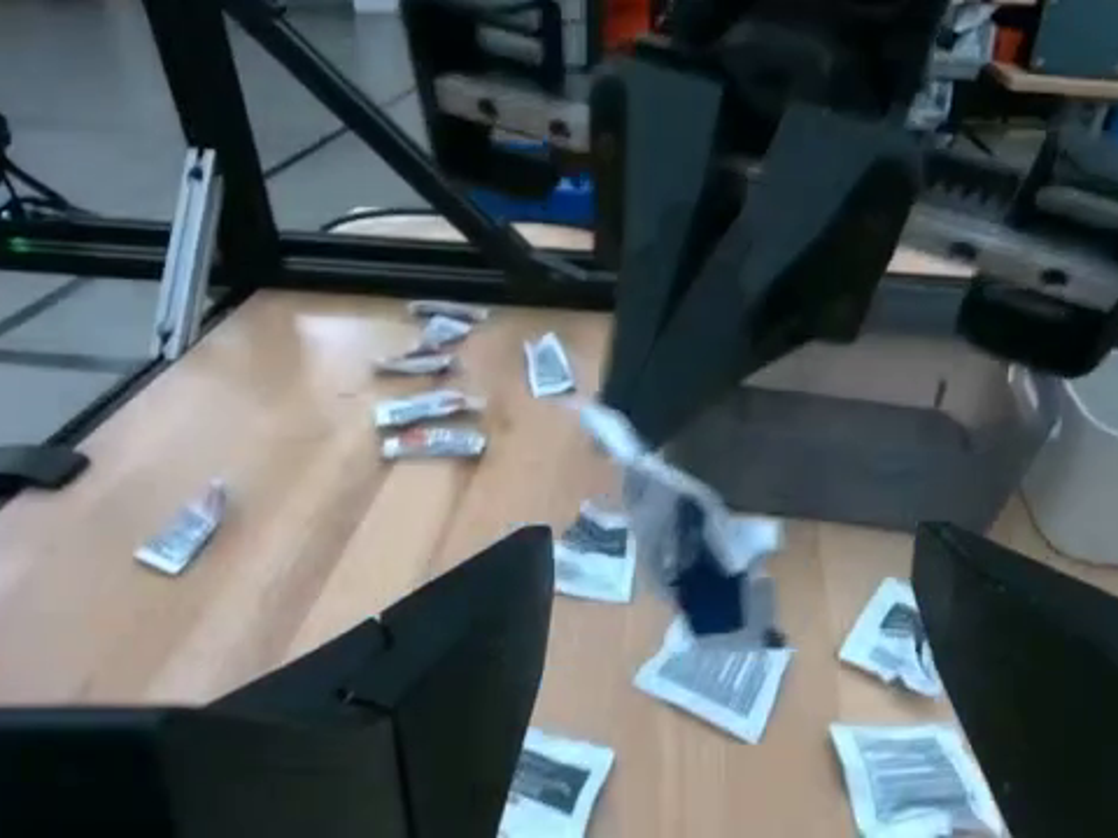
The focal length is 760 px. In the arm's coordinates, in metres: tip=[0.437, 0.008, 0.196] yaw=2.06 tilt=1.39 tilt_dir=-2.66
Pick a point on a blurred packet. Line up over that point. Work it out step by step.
Blurred packet: pixel (674, 541)
Going straight down, the gripper lands: below the image
Error right in the image ≈ -0.008 m
Error up in the image ≈ 0.011 m
Image right, in the arm's axes = (cos(yaw), sin(yaw)) = (cos(2.06), sin(2.06)) = (-0.470, 0.883)
Image up, in the arm's axes = (-sin(yaw), cos(yaw)) = (-0.883, -0.470)
Move = error right × image right + error up × image up = -0.008 × (-0.470, 0.883) + 0.011 × (-0.883, -0.470) = (-0.006, -0.012) m
New position = tip + move = (0.437, 0.008) + (-0.006, -0.012) = (0.431, -0.004) m
Distance to move = √((-0.006)² + (-0.012)²) = 0.013 m
Lined up before moving (within 0.02 m)? 0.013 < 0.02, so yes
